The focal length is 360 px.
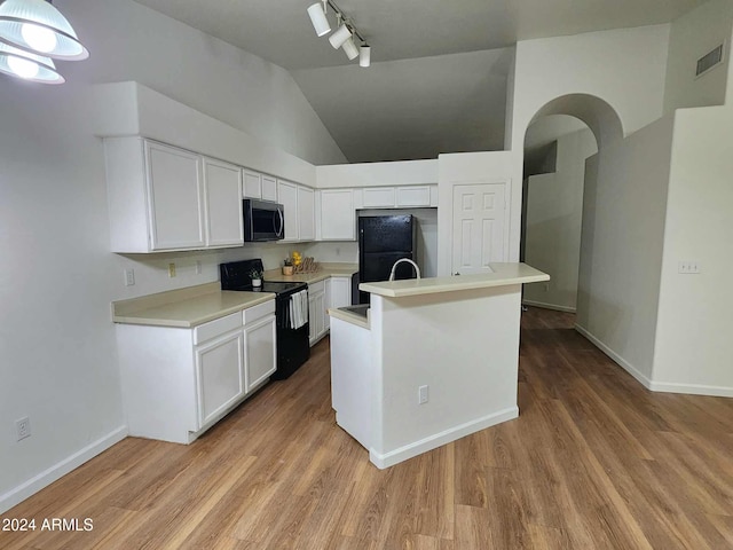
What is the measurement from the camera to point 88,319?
7.45ft

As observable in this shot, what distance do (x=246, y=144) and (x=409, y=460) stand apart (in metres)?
2.97

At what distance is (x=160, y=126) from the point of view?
2.36 m

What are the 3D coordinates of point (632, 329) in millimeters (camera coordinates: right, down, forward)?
(2667, 545, 3566)

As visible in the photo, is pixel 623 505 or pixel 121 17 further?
pixel 121 17

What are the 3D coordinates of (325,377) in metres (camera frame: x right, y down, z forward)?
(-0.41, 1.02, 3.55)

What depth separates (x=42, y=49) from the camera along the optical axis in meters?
1.22

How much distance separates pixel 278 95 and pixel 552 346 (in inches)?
182

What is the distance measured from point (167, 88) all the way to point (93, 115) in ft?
2.45

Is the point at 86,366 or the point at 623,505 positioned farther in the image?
the point at 86,366

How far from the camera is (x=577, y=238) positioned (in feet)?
20.7

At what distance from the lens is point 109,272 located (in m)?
2.38

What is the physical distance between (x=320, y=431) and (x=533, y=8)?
406 centimetres

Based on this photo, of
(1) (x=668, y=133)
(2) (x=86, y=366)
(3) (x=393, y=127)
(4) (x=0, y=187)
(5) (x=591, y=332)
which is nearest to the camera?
(4) (x=0, y=187)

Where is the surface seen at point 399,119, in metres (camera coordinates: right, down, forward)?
(0.53, -2.51, 5.77)

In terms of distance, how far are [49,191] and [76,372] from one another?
1.10 metres

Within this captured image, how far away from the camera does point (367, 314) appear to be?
2.35m

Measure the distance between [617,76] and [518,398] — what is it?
3494mm

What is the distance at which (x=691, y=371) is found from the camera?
312cm

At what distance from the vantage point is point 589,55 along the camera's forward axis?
148 inches

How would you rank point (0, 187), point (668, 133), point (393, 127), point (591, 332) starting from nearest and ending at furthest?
point (0, 187) < point (668, 133) < point (591, 332) < point (393, 127)

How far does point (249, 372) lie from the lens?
2.92 metres

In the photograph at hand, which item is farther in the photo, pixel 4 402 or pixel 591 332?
pixel 591 332
